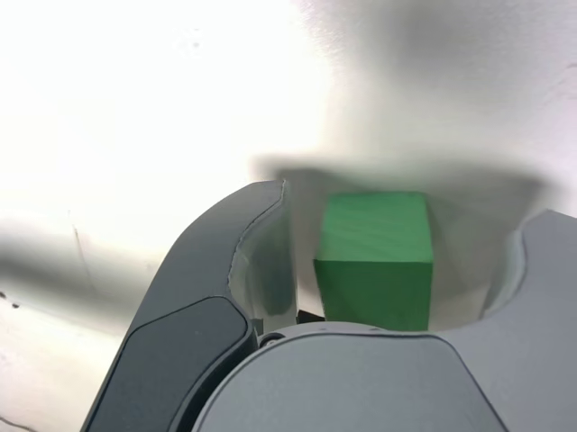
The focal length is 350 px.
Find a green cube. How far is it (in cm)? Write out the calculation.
Pixel: (373, 261)
Edge pixels: (315, 261), (432, 261)
Span in the image = 432 - 315 = 117 px
Real span ≈ 3.8 cm
Depth = focal length * real span / span in the image = 350 * 3.8 / 117 = 11.4 cm
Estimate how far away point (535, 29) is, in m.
0.100
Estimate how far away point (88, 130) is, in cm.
15.8
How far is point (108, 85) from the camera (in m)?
0.141
